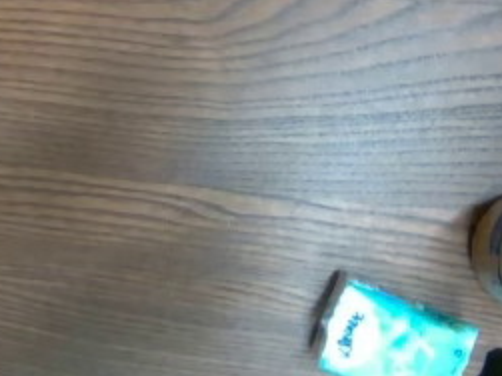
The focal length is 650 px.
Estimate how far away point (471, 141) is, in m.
0.370
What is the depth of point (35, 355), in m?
0.387
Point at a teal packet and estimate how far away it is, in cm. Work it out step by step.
Position in the image: (391, 345)
Endpoints: (320, 316), (461, 374)
Size in the image = sqrt((461 - 320)^2 + (374 - 316)^2) = 152 px
Actual size ≈ 7.7 cm
Depth = focal length * actual size / size in the image = 650 * 7.7 / 152 = 32.9 cm
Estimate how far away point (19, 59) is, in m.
0.392
